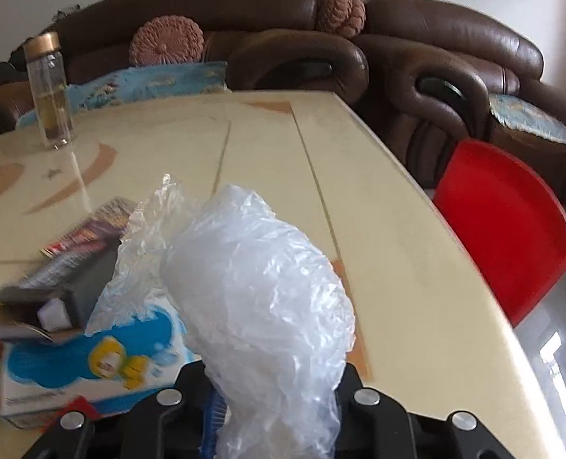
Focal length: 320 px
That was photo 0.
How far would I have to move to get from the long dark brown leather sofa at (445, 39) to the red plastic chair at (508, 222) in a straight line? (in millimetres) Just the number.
1631

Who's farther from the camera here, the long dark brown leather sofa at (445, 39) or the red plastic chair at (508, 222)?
long dark brown leather sofa

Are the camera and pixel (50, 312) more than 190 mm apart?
no

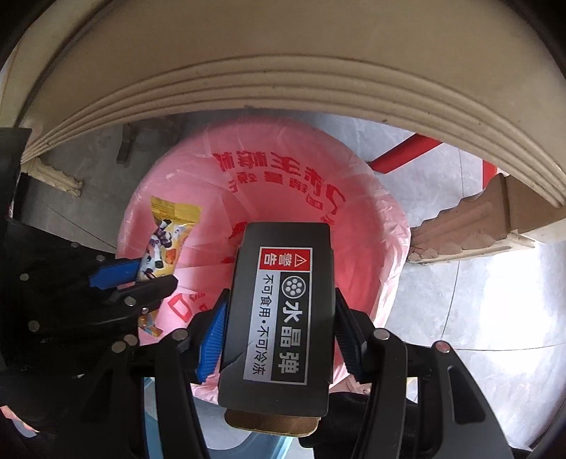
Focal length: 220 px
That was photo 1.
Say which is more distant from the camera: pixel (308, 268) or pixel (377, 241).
pixel (377, 241)

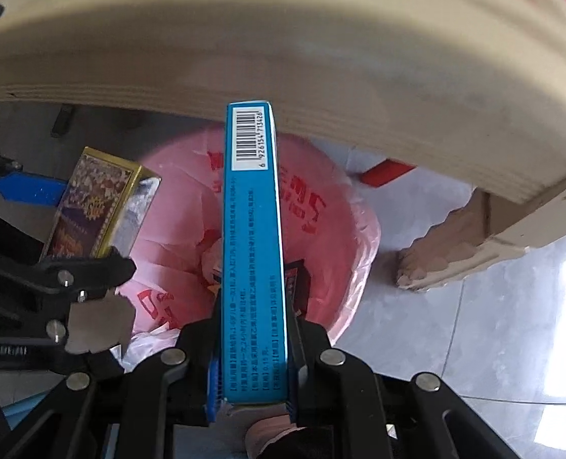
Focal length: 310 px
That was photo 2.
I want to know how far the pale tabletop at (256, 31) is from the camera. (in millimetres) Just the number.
114

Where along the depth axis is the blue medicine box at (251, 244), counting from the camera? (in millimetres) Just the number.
96

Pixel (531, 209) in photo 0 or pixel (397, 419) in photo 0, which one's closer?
pixel (397, 419) in photo 0

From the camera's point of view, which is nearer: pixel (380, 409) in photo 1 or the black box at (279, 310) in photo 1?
pixel (380, 409) in photo 1

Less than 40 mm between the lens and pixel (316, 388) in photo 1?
no

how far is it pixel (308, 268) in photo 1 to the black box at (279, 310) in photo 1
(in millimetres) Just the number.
26

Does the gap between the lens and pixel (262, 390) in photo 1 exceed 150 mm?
no

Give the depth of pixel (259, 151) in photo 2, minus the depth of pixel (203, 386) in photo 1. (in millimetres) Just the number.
-37

